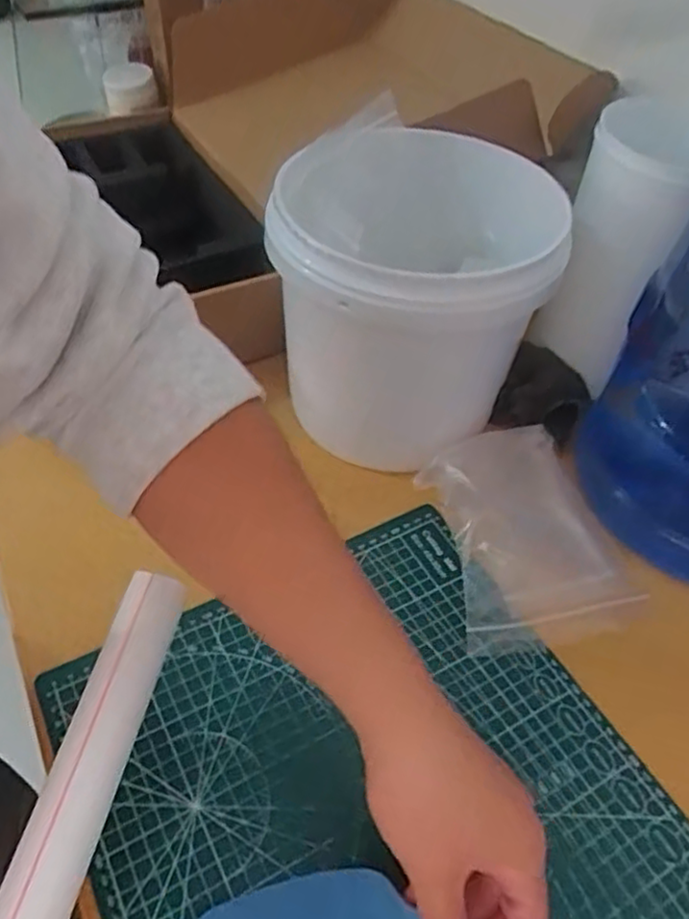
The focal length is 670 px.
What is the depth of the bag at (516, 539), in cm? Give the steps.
Edges: (499, 429), (564, 642)
Real size ≈ 15.9 cm
Size in pixels = sqrt((564 - 499)^2 + (642 - 429)^2) = 223 px
Distance from the camera = focal length * real size / size in pixels = 670 * 15.9 / 223 = 47.8 cm
